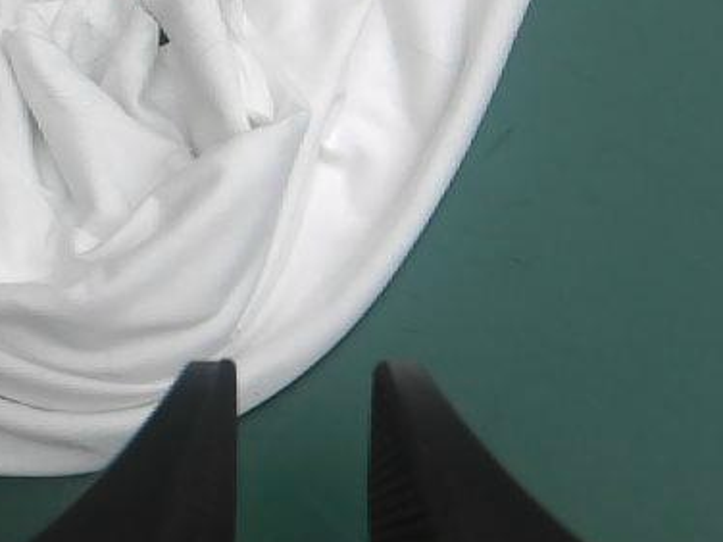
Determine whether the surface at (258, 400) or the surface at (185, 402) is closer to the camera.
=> The surface at (185, 402), by the look of it.
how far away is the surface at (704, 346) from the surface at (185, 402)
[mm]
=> Straight line: 280 mm.
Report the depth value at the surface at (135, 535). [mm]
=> About 80 mm from the camera.
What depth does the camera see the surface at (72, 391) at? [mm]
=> About 327 mm from the camera.
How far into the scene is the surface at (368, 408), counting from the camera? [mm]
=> Close to 335 mm.
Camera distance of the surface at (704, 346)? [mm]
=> Estimated at 348 mm.
